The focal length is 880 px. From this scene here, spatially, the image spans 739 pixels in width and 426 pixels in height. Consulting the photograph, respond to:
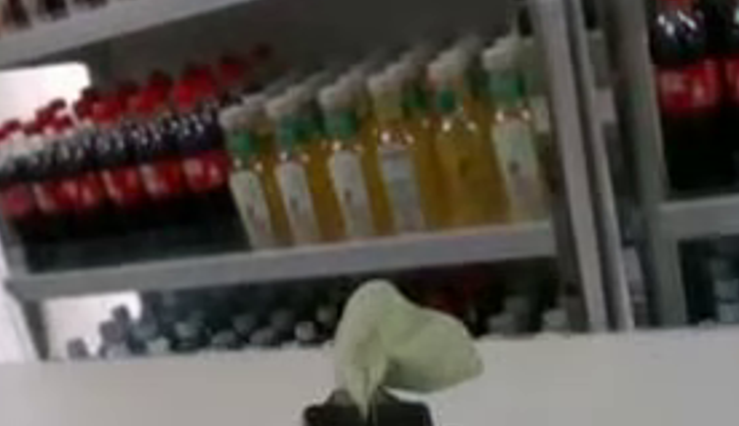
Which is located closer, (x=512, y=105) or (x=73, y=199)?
(x=512, y=105)

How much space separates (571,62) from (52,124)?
790 millimetres

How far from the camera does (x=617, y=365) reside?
479 mm

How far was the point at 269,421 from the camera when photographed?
1.677 ft

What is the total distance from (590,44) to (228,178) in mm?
527

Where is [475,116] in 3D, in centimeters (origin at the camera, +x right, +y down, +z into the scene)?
(12.1, -11.1, 101.5)

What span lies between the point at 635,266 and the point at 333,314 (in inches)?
20.21

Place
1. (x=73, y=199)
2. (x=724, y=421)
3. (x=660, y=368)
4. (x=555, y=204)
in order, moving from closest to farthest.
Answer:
(x=724, y=421), (x=660, y=368), (x=555, y=204), (x=73, y=199)

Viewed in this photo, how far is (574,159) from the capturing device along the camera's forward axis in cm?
86.9

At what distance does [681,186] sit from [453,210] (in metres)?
0.258

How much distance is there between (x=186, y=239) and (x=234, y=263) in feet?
0.378

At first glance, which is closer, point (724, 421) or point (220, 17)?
point (724, 421)

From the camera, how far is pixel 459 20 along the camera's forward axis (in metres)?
1.290

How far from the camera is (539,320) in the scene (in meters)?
1.151

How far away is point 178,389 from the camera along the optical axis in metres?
0.586

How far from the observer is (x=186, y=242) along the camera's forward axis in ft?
4.025

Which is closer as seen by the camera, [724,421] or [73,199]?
[724,421]

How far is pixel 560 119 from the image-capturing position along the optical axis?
2.812ft

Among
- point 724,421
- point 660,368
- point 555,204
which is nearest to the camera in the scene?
point 724,421

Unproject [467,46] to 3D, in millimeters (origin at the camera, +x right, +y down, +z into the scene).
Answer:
(116, -199, 1060)

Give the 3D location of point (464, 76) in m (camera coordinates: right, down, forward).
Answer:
(0.108, -0.157, 1.014)

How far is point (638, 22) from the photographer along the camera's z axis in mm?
908

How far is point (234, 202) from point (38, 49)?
0.371 m
